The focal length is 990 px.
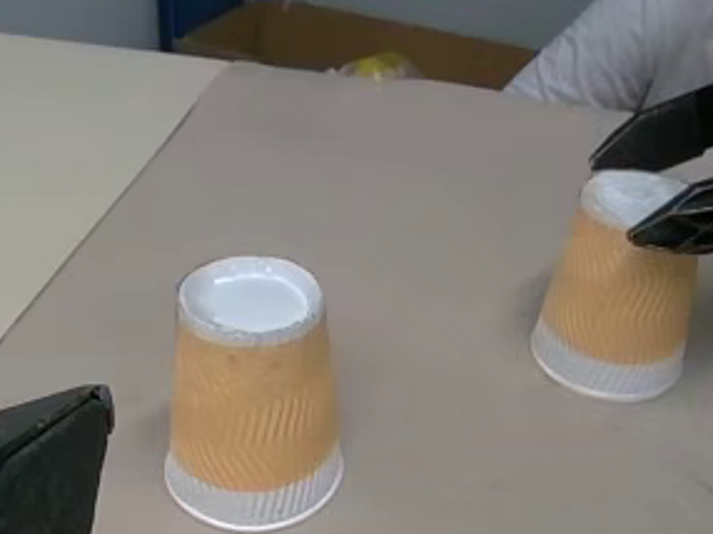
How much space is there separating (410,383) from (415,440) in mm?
38

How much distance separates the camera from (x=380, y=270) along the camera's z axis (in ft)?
1.69

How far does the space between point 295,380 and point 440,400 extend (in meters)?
0.11

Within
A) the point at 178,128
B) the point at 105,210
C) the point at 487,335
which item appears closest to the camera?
the point at 487,335

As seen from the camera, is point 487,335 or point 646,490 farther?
point 487,335

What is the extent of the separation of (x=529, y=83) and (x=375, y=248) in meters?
0.53

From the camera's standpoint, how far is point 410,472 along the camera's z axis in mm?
388

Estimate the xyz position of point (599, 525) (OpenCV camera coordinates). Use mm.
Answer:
(92, 98, 367)

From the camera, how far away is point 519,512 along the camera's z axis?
1.218 feet

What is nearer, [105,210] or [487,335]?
[487,335]

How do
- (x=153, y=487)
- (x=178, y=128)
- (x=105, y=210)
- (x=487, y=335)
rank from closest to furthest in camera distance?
(x=153, y=487) → (x=487, y=335) → (x=105, y=210) → (x=178, y=128)

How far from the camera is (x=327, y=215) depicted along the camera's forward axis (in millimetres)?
562

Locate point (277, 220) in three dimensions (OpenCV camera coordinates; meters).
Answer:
(-0.044, -0.025, 0.555)

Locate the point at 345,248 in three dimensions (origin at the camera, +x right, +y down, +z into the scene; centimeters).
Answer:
(-0.7, -0.9, 53.1)

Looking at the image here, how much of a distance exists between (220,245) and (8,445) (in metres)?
0.46

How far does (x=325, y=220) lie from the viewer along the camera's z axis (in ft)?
1.82

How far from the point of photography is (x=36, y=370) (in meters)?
0.43

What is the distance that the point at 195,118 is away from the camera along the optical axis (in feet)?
2.19

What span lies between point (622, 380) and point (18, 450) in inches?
15.07

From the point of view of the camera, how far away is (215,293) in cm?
34.6

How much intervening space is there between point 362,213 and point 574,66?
1.581 feet

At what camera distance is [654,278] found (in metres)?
0.41
